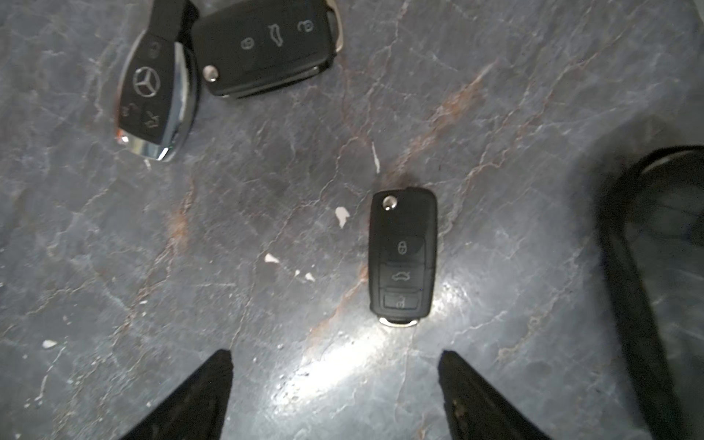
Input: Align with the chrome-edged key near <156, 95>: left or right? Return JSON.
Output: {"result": "left"}
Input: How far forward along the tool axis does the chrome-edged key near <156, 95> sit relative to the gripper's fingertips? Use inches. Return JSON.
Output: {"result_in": 2.6}
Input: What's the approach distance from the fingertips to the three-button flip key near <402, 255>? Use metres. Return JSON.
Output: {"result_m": 0.037}
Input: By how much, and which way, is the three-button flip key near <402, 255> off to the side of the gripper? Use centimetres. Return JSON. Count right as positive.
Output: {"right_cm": 3.0}
